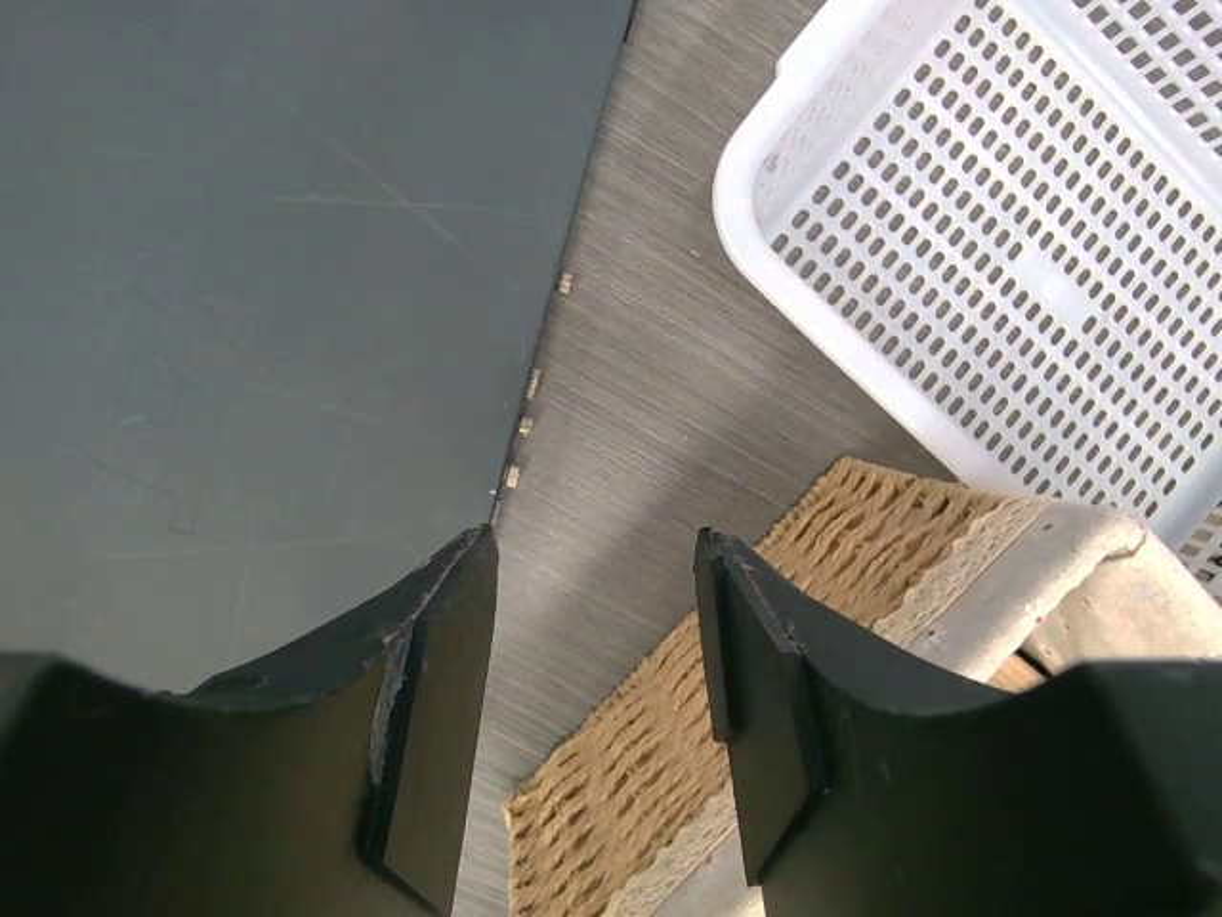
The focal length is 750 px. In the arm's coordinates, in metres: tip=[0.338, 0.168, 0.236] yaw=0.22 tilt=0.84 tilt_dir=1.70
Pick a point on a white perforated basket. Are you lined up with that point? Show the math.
White perforated basket: at (965, 190)
Where the gripper would land if lowered vertically: (560, 477)
Error right in the image ~ 0.203 m
Error up in the image ~ 0.146 m
Image right, in the arm's axes = (cos(yaw), sin(yaw)) = (cos(0.22), sin(0.22)) = (0.976, 0.218)
Image up, in the arm's axes = (-sin(yaw), cos(yaw)) = (-0.218, 0.976)
Move = error right * image right + error up * image up = 0.203 * (0.976, 0.218) + 0.146 * (-0.218, 0.976) = (0.166, 0.187) m
Goal = tip + move = (0.338, 0.168) + (0.166, 0.187) = (0.504, 0.355) m
Distance to move = sqrt(0.166**2 + 0.187**2) = 0.250 m
Lined up (within 0.02 m)? 0.250 >= 0.02, so no
